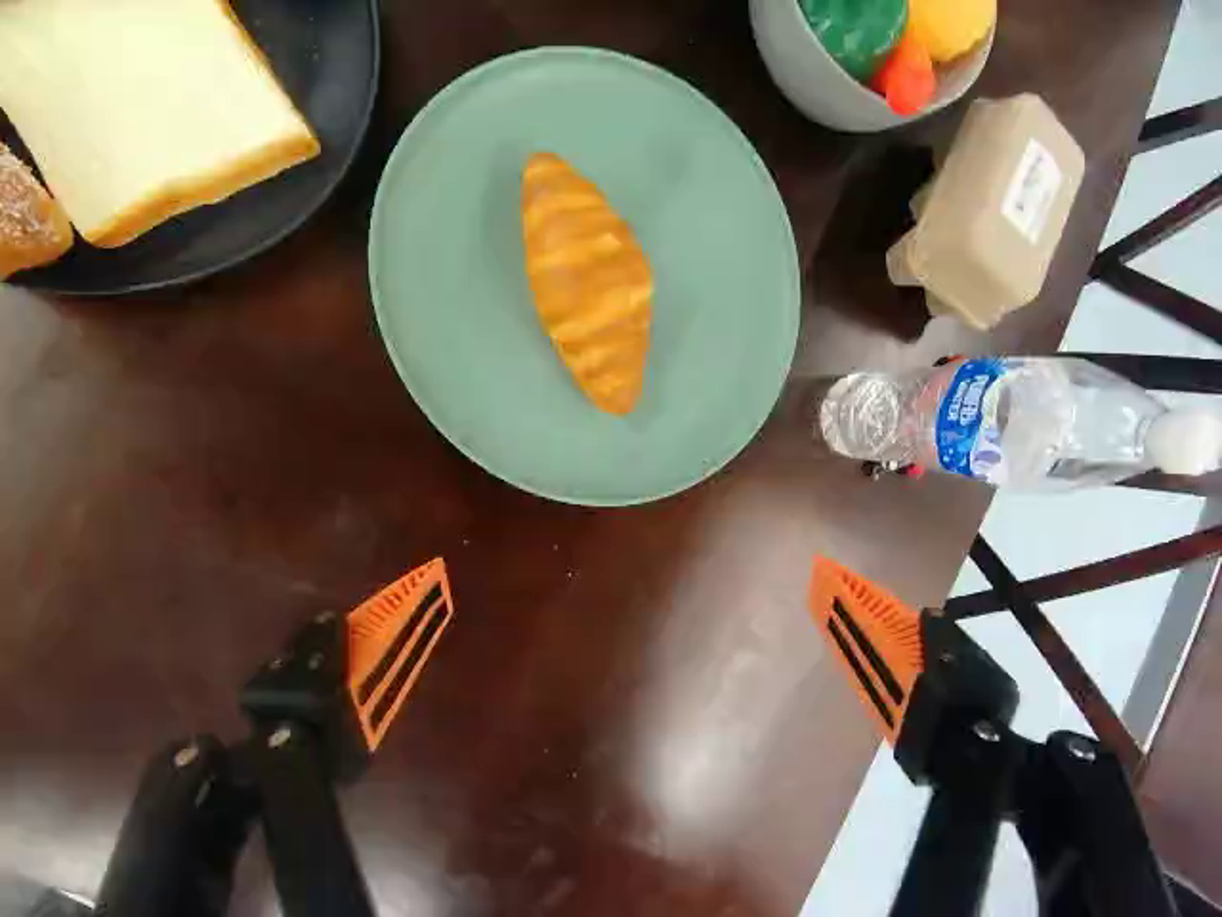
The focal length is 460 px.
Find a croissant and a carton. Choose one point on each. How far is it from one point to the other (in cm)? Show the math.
Croissant: at (589, 287), depth ≈ 23.4 cm
Carton: at (993, 201), depth ≈ 28.5 cm
Difference across the image ≈ 26.5 cm
Depth difference = 28.5 − 23.4 = 5.1 cm
Total distance = √(difference across the image² + depth difference²) = √(26.5² + 5.1²) = 27.0 cm
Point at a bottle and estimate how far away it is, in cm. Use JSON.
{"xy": [1079, 421], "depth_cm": 19.7}
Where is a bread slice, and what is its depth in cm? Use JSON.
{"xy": [144, 96], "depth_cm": 19.1}
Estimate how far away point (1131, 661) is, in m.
1.782
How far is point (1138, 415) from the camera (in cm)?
18.4
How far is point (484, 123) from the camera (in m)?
0.242
